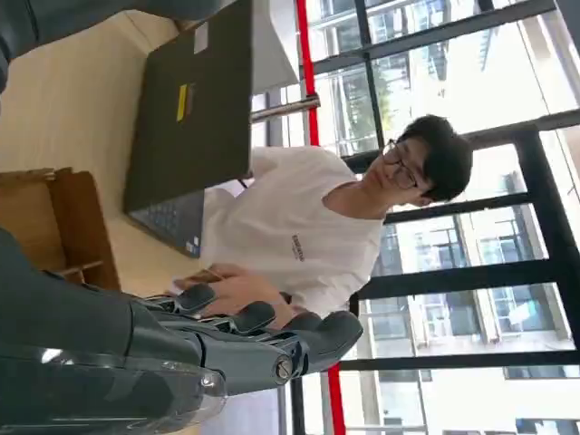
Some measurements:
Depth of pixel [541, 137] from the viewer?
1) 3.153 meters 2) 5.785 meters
1) 3.153 meters
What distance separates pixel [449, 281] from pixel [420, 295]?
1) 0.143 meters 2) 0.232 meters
2) 0.232 meters
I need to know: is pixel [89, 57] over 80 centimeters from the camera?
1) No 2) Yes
1) No
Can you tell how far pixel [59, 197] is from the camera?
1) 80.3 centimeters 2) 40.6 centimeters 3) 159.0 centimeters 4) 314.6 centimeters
2) 40.6 centimeters
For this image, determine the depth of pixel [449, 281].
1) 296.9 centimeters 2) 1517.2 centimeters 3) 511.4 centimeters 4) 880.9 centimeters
1) 296.9 centimeters
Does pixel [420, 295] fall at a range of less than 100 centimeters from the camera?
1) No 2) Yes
1) No
